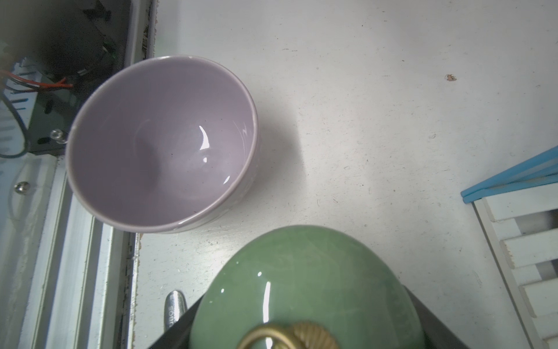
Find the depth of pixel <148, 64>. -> 5.3 inches
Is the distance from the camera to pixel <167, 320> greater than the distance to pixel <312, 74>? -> no
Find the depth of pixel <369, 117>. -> 8.1 inches
